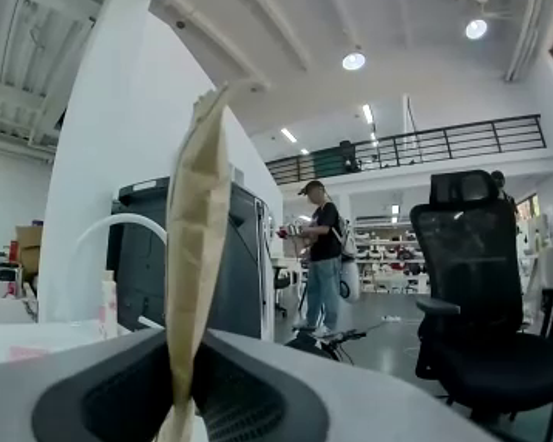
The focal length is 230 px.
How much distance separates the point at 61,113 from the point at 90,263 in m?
2.496

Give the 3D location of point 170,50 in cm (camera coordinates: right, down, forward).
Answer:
(-111.0, -207.8, 221.0)

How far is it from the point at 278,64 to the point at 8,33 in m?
5.945

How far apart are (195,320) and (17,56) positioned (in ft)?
9.925

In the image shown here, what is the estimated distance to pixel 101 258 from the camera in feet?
2.426

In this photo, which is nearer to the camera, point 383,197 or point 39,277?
point 39,277

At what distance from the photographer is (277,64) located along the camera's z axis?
5.672 m

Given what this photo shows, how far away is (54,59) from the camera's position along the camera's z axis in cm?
127.1

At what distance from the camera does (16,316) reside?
19.37 inches

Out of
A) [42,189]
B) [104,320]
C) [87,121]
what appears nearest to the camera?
[104,320]

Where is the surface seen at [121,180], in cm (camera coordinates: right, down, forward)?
(-65.9, -18.3, 84.7)

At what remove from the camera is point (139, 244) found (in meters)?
0.777

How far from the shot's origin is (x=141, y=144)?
1.766m

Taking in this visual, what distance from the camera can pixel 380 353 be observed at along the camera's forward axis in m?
1.982

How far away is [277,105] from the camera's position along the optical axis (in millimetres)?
6091

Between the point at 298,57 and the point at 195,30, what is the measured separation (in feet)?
8.743

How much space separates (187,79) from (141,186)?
7.875 feet

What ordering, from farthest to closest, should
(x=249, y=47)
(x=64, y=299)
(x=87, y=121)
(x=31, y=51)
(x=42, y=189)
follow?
(x=249, y=47), (x=42, y=189), (x=31, y=51), (x=87, y=121), (x=64, y=299)

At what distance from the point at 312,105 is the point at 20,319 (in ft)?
21.165

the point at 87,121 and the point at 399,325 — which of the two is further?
the point at 399,325

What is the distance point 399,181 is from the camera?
511.2cm

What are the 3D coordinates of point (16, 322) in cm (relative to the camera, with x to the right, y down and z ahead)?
(-95.4, 42.5, 48.8)

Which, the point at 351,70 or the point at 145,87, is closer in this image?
the point at 145,87
